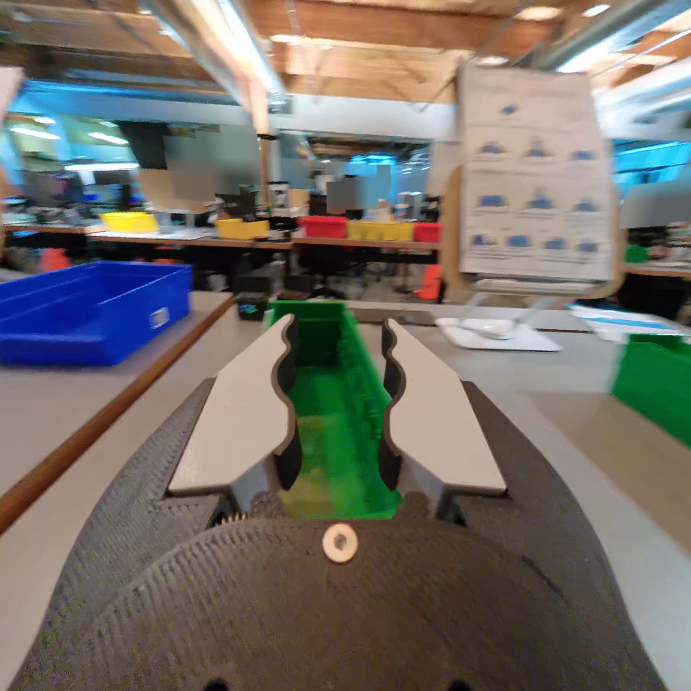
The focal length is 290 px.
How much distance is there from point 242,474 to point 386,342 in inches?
3.16

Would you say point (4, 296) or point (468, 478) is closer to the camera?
point (468, 478)

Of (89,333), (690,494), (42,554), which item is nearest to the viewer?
(42,554)

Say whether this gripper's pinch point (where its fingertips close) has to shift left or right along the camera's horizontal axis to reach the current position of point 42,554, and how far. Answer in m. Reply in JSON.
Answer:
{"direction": "left", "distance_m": 0.233}

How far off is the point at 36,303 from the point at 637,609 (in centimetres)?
86.2

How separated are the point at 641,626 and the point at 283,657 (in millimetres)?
315

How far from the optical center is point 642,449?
36.1cm

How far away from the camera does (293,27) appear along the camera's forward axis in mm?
4149

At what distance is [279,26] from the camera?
414.0 centimetres

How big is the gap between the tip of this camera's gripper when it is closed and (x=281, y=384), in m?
0.069

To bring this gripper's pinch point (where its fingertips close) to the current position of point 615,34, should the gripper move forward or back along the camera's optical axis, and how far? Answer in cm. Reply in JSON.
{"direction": "forward", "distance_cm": 279.5}

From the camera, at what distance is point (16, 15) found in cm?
433.4

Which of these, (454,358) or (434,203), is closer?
(454,358)

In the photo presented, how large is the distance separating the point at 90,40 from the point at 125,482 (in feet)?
26.414

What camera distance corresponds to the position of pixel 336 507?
254 millimetres

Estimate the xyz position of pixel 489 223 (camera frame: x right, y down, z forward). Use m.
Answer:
(0.262, -0.222, 0.529)

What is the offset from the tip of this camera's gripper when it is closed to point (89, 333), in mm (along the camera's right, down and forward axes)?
(-497, -9, 409)

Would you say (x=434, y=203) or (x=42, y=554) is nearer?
(x=42, y=554)

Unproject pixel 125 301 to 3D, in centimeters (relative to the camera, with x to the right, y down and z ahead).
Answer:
(-34.3, -6.9, 45.3)

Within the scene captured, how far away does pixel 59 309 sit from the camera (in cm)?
55.2

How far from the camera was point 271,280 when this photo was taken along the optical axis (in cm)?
68.6

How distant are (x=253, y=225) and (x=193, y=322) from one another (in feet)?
4.742

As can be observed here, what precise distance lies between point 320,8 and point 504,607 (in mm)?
6243

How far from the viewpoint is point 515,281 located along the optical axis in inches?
20.73

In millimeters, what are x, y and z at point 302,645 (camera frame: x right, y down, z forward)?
(-6, 41, 40)

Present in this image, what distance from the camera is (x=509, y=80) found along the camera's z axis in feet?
1.896

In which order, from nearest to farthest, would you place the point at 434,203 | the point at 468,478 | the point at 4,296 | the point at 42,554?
the point at 468,478 → the point at 42,554 → the point at 4,296 → the point at 434,203
